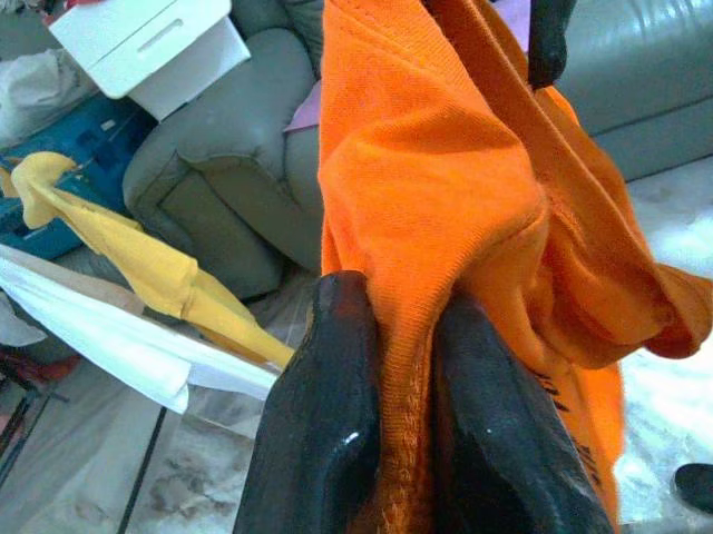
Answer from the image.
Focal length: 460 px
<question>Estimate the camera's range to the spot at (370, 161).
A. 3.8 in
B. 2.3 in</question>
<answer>A. 3.8 in</answer>
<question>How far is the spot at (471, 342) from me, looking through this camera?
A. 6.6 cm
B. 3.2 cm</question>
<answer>A. 6.6 cm</answer>
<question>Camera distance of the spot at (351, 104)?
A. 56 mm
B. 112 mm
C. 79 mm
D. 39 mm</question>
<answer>B. 112 mm</answer>
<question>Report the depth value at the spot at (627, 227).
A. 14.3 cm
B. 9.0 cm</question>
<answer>A. 14.3 cm</answer>
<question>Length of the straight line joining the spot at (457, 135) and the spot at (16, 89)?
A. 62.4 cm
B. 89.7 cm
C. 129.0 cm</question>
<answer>C. 129.0 cm</answer>
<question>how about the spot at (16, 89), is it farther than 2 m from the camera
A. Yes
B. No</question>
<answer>B. No</answer>
